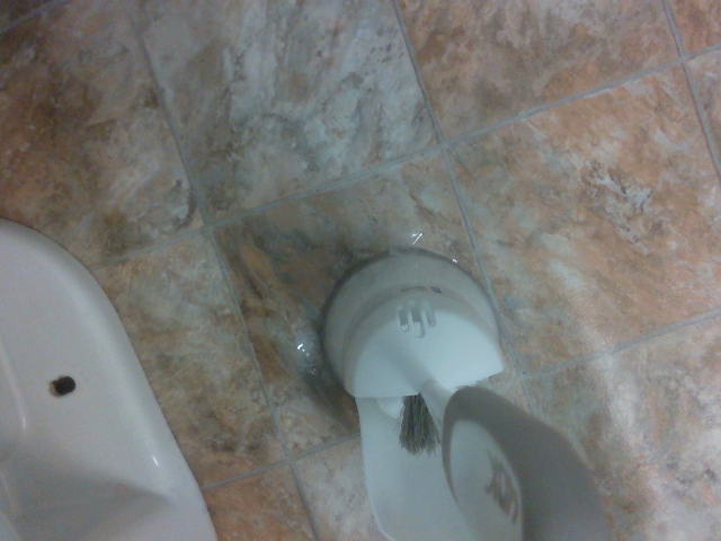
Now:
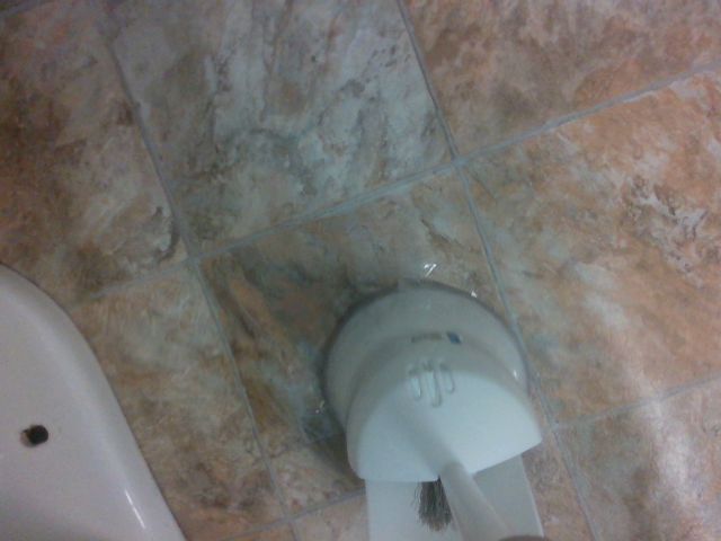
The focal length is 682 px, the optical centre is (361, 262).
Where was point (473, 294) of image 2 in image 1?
[454, 260]
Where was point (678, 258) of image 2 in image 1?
[628, 230]
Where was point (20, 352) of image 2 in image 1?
[51, 308]
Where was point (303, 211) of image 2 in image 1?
[307, 186]
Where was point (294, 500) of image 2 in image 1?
[295, 444]
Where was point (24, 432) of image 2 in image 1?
[52, 383]
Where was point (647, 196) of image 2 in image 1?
[602, 177]
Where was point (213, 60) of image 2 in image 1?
[231, 52]
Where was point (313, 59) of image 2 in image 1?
[319, 53]
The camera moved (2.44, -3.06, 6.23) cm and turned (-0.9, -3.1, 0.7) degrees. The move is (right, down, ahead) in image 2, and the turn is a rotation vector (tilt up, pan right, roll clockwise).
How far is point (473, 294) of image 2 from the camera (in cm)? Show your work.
In image 1: (454, 260)
Lens distortion: small
Corrected for the turn = (454, 260) rotated by (0.9, 3.1, -0.7) degrees = (492, 248)
Disparity in y = 248 − 294 = -46 px
Pixels from centre = 248 − 262 = -14 px
Depth = (focal length × move down − pixels from centre × move ahead) ÷ disparity = (682 × (-3.06) − (-14) × 6.23) ÷ (-46) = (-2086.92 − (-87.22)) ÷ (-46) = -1999.7 ÷ (-46) = 43.5 cm
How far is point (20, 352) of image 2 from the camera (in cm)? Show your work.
In image 1: (51, 308)
Lens distortion: small
Corrected for the turn = (51, 308) rotated by (0.9, 3.1, -0.7) degrees = (95, 300)
Disparity in x = 95 − 20 = 75 px
Pixels from centre = 95 − 361 = -266 px
Depth = (focal length × move right − pixels from centre × move ahead) ÷ disparity = (682 × 2.44 − (-266) × 6.23) ÷ 75 = (1664.08 − (-1657.18)) ÷ 75 = 3321.26 ÷ 75 = 44.3 cm
